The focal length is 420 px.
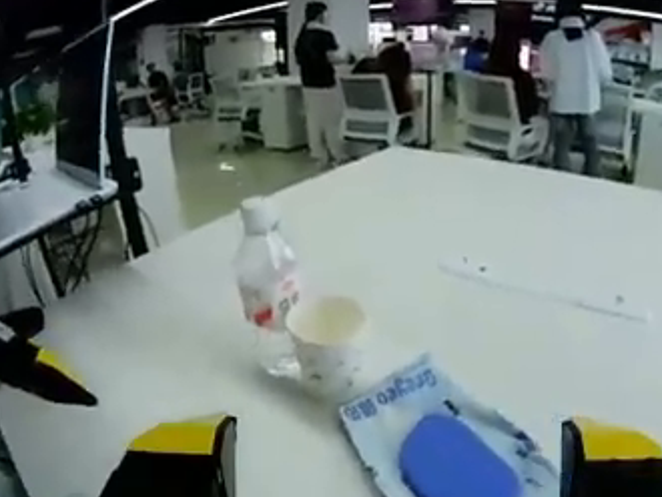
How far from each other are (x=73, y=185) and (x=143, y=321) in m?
0.28

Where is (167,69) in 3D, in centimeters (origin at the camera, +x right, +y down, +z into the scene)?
(-232.5, -241.4, 517.2)

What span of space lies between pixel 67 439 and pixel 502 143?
8.941ft

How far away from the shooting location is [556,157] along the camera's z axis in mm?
2582

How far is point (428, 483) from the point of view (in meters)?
0.28

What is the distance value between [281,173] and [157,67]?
299.6 cm

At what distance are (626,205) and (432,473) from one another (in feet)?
2.49

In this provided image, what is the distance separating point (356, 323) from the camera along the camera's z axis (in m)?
0.36

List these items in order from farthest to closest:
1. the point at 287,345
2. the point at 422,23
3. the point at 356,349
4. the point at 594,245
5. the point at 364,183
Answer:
the point at 422,23 → the point at 364,183 → the point at 594,245 → the point at 287,345 → the point at 356,349

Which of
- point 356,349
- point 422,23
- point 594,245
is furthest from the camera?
point 422,23

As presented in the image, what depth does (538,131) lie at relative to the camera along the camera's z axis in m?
2.52

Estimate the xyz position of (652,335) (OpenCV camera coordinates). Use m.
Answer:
(0.374, 0.108, 0.387)

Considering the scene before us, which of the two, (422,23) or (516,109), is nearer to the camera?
(516,109)

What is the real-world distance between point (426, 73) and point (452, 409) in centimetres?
345.6

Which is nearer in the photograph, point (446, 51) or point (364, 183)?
point (364, 183)

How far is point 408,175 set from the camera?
99.2cm

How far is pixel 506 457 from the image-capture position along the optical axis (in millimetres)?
289

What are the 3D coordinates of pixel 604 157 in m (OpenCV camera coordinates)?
(1.851, -0.629, 2.415)

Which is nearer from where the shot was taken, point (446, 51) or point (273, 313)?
point (273, 313)

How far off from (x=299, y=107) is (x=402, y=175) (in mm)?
3517

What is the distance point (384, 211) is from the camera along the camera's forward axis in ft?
2.62

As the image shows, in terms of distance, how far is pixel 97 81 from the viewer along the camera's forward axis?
1.711 feet

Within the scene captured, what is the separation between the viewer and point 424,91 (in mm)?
3345
